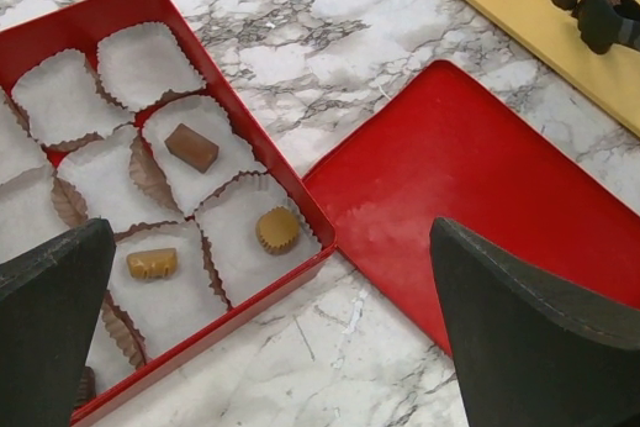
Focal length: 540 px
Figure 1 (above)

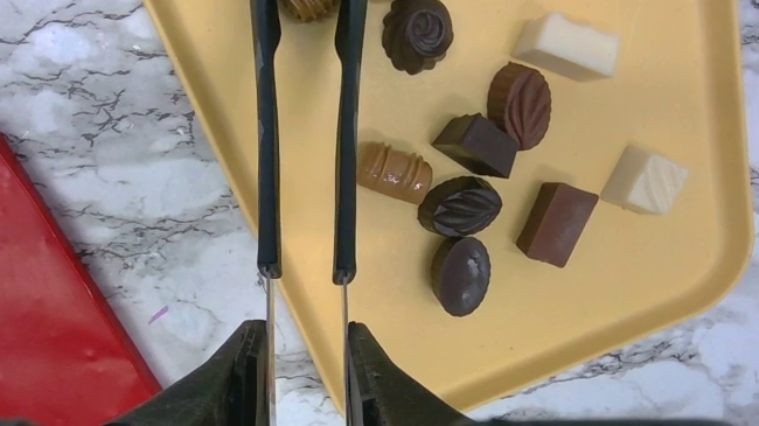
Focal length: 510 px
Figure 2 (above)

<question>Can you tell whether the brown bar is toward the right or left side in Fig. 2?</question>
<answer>right</answer>
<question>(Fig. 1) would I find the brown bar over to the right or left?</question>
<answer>left</answer>
